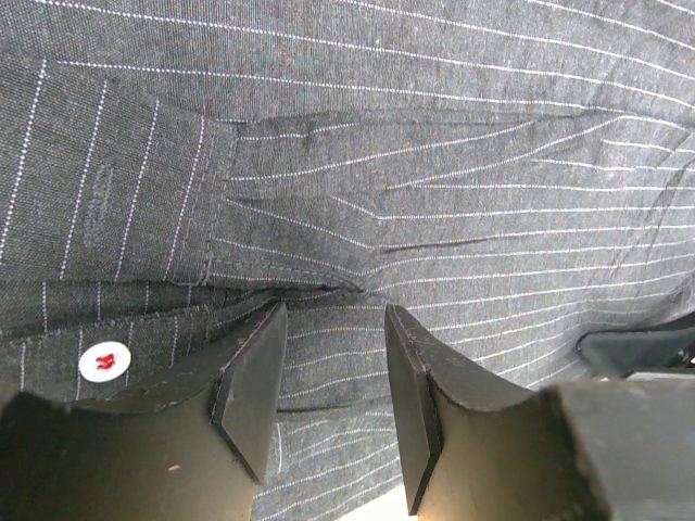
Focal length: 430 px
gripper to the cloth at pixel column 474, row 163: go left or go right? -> right
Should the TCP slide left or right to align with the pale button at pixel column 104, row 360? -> left
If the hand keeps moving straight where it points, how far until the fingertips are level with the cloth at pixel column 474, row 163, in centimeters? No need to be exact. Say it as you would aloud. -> six centimetres
